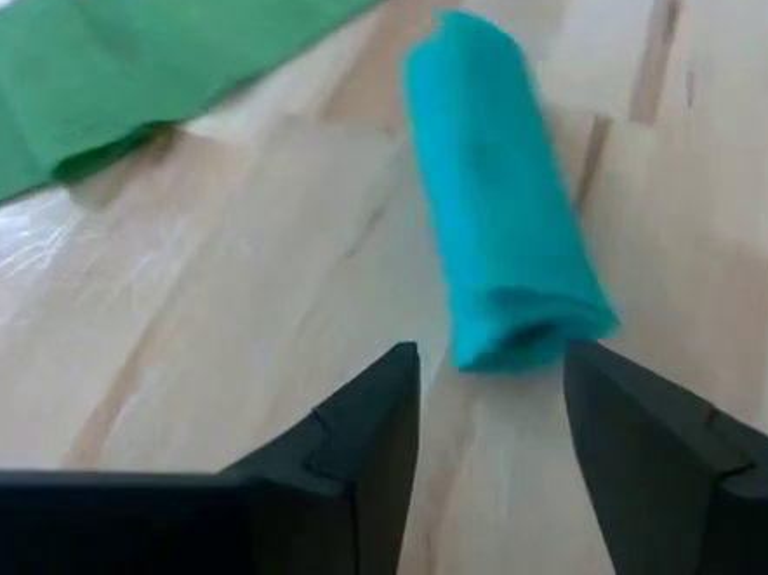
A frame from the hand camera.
The width across the roll works out to 3.9 cm.
Judging from the image, the roll is about 10.8 cm long.
The estimated depth of the roll from the camera is 13.7 cm.
